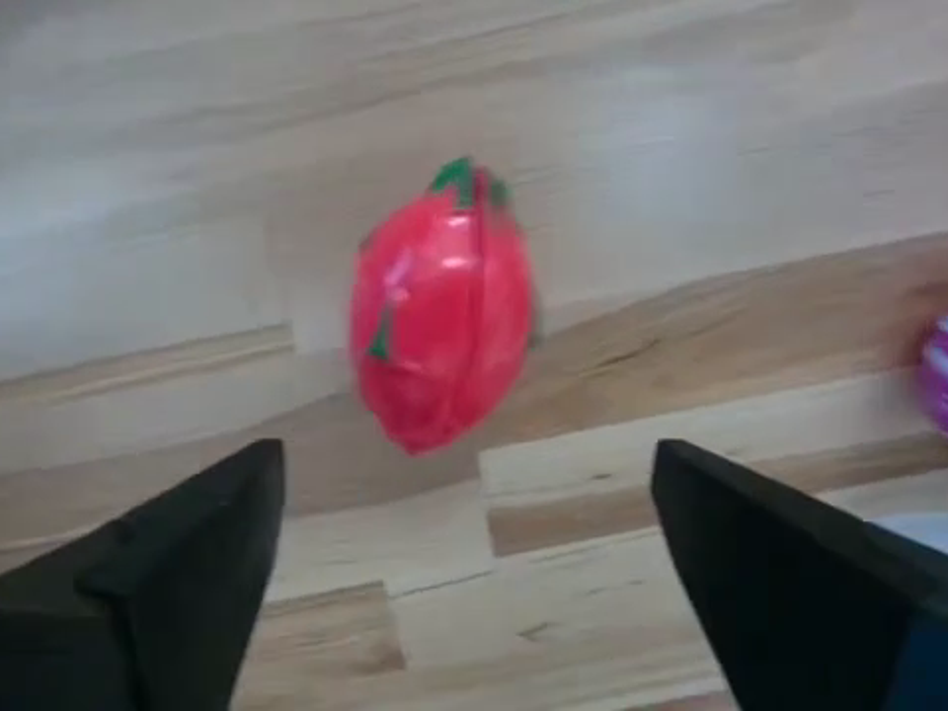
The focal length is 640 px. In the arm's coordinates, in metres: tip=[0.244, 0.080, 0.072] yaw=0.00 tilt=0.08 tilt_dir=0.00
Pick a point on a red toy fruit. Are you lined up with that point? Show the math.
Red toy fruit: pixel (441, 303)
Going straight down, the gripper lands at: (454, 376)
Gap right in the image ≈ -0.003 m
Gap up in the image ≈ 0.018 m
Image right, in the arm's axes = (cos(yaw), sin(yaw)) = (cos(0.00), sin(0.00)) = (1.000, 0.000)
Image up, in the arm's axes = (-sin(yaw), cos(yaw)) = (0.000, 1.000)
Move = gap right * image right + gap up * image up = -0.003 * (1.000, 0.000) + 0.018 * (0.000, 1.000) = (-0.003, 0.018) m
Target = tip + move = (0.244, 0.080) + (-0.003, 0.018) = (0.241, 0.098) m
Distance to move = sqrt((-0.003)^2 + 0.018^2) = 0.018 m
Lined up (within 0.02 m)? 0.018 < 0.02, so yes
